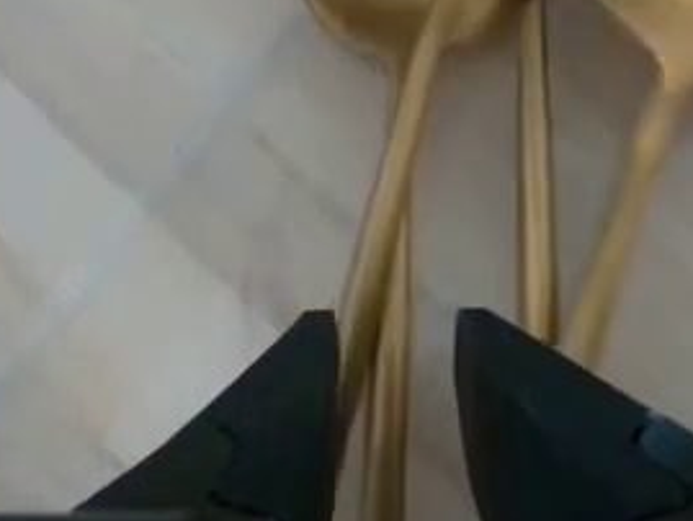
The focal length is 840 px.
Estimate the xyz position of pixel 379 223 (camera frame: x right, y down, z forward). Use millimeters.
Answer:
(5, -6, 137)

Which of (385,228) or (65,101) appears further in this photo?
(65,101)

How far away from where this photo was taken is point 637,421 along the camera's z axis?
0.076 m

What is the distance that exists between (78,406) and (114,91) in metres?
0.061

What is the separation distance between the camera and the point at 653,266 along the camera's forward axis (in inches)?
5.50

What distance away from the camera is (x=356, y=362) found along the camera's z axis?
0.445ft

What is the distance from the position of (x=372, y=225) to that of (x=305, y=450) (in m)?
0.072

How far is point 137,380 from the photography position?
15.2 centimetres

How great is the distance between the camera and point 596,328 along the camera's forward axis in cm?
13.6

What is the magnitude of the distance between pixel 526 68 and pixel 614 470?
91 millimetres

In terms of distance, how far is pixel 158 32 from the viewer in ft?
0.539

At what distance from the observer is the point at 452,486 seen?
13.8 centimetres

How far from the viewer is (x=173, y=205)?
0.157m

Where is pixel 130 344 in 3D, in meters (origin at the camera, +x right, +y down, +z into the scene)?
(-0.039, 0.015, 0.153)

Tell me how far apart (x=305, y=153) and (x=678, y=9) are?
0.067m

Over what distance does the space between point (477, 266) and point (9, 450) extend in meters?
0.090

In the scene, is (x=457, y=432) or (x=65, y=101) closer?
(x=457, y=432)

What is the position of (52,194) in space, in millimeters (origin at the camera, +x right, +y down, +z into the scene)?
(-57, -13, 162)

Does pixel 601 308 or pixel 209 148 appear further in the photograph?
pixel 209 148

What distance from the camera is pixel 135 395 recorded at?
0.151 m
